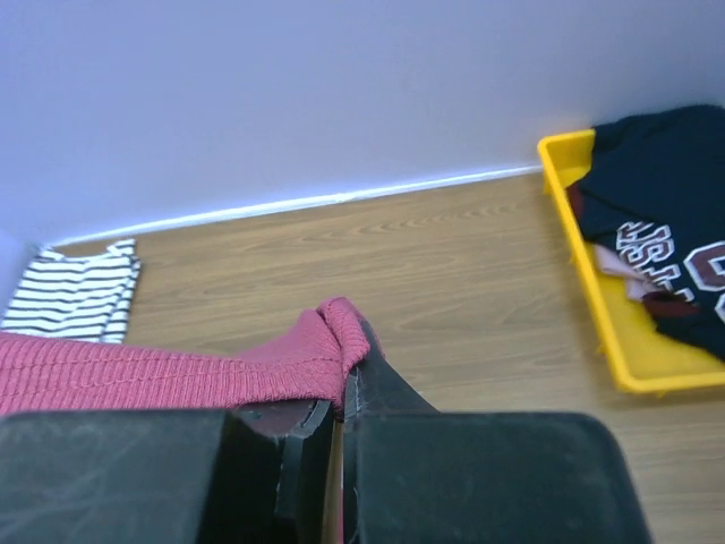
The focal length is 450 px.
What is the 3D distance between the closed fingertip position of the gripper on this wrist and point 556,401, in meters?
0.452

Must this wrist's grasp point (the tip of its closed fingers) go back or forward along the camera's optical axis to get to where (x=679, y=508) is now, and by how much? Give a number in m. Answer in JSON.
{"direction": "forward", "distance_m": 0.294}

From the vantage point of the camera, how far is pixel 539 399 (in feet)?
1.714

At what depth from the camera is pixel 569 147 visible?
0.645 meters

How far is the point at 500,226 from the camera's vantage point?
65.6cm

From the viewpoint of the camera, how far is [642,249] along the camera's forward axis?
539 millimetres

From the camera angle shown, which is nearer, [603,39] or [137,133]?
[603,39]

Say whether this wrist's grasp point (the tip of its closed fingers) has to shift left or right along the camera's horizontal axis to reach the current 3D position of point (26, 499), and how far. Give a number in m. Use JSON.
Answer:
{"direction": "left", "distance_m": 0.018}

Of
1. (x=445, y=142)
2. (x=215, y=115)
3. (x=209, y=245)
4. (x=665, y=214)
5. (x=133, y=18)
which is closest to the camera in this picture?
(x=133, y=18)

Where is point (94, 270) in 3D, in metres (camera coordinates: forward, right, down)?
(0.757, -0.461, -0.008)

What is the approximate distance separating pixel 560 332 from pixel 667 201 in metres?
0.211

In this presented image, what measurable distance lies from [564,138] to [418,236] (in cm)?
25.0

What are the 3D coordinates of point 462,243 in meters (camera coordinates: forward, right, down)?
(0.654, 0.143, -0.047)

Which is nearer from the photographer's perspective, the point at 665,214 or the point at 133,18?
the point at 133,18

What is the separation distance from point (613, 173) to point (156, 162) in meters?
0.665

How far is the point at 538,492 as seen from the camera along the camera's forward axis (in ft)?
0.099

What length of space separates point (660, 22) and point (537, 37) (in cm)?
14.0

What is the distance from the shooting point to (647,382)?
0.451 metres

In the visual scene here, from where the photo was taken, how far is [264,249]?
722 millimetres

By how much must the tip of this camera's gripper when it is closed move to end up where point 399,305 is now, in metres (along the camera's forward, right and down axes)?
(0.473, 0.053, 0.023)

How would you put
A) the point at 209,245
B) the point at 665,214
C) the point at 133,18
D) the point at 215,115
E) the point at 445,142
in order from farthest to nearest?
the point at 209,245, the point at 445,142, the point at 215,115, the point at 665,214, the point at 133,18

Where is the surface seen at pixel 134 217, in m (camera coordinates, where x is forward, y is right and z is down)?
(0.797, -0.413, -0.104)

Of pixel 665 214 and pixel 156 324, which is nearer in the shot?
pixel 665 214

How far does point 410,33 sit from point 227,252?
42.8 centimetres

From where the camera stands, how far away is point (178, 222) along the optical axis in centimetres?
79.2

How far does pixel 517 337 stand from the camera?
56.5 cm

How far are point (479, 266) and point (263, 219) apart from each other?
0.365m
